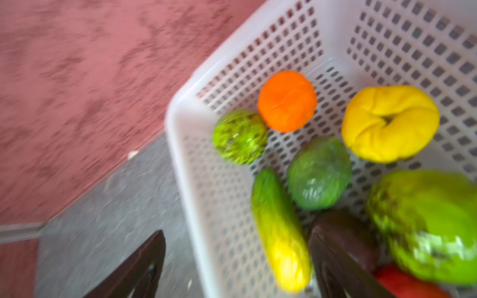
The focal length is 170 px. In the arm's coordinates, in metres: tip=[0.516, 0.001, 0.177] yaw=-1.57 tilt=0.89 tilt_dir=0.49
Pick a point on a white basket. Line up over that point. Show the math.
White basket: pixel (178, 121)
Going straight down, the gripper lands at: (282, 219)
Offset right in the picture ≈ -0.113 m
Offset up in the picture ≈ 0.112 m
Picture right, in the arm's axes = (cos(yaw), sin(yaw)) = (cos(-1.57), sin(-1.57)) = (0.001, -1.000)
Picture up, in the arm's axes = (-sin(yaw), cos(yaw)) = (1.000, 0.001)
Move = offset right × picture right + offset up × picture up = -0.113 × (0.001, -1.000) + 0.112 × (1.000, 0.001) = (0.112, 0.113) m
New position = tip + move = (0.516, 0.001) + (0.112, 0.113) = (0.628, 0.114) m
Distance to move = √(0.112² + 0.113²) = 0.159 m
Lined up already (within 0.02 m)? 0.159 ≥ 0.02, so no
